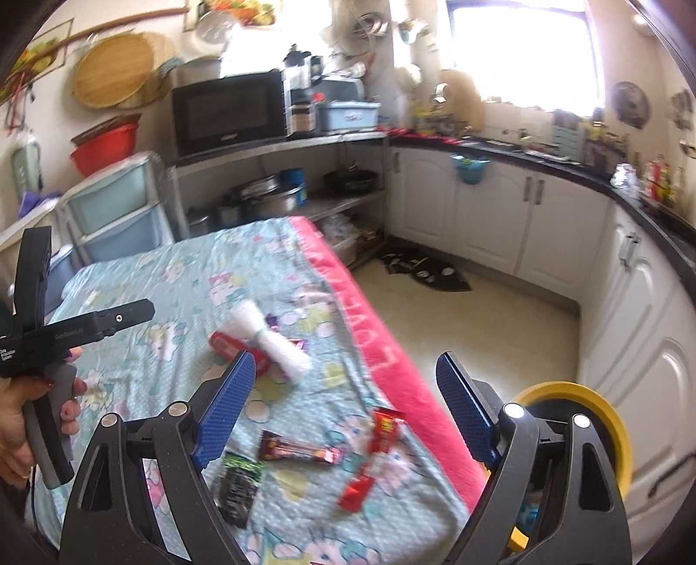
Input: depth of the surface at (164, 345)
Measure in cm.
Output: 34.2 centimeters
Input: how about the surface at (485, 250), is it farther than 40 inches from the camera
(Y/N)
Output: Y
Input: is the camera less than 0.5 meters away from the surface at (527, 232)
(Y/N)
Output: N
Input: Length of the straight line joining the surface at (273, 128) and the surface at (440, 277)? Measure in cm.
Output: 113.2 centimeters
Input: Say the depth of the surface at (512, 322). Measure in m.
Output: 1.108 meters
